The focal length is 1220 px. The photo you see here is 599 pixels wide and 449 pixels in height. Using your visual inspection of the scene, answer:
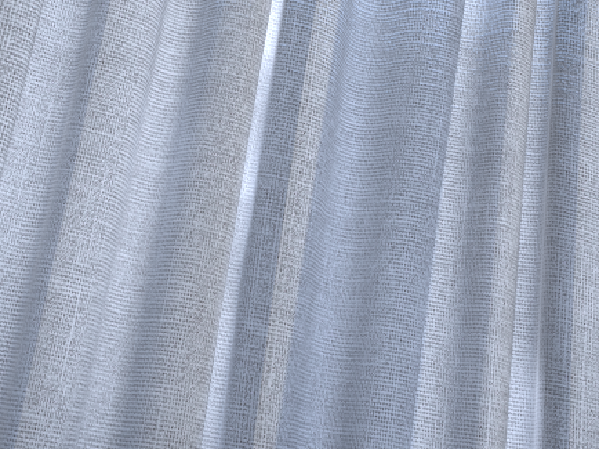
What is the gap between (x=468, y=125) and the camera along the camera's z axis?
54.3 inches

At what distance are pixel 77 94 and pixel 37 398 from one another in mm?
300

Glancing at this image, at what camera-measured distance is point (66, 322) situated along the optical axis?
1170mm

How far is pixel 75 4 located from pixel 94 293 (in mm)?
306

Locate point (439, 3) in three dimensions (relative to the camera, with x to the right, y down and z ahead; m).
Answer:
(0.16, -0.25, 1.36)

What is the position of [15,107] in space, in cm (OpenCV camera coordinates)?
(-28, -11, 119)

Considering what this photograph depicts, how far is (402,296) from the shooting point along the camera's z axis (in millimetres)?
1280

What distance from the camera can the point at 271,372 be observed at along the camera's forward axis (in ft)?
4.01

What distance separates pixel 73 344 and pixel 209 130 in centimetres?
25

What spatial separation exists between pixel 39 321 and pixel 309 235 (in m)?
0.29

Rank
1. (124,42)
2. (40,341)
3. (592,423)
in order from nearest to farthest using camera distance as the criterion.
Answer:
1. (40,341)
2. (124,42)
3. (592,423)

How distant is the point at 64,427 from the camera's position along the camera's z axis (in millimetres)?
1159

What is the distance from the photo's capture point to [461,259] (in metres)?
1.34

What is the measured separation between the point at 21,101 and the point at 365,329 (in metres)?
0.42

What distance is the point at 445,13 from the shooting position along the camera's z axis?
1.36m

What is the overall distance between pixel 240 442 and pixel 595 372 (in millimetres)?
413

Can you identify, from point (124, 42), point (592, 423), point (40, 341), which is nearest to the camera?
point (40, 341)

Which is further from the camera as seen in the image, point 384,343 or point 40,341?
point 384,343

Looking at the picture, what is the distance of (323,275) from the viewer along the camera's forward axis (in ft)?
4.30

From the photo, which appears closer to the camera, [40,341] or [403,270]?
[40,341]

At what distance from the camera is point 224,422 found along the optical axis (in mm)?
1210

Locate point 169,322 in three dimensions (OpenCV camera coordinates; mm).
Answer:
(-127, 96, 1204)

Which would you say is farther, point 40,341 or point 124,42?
point 124,42
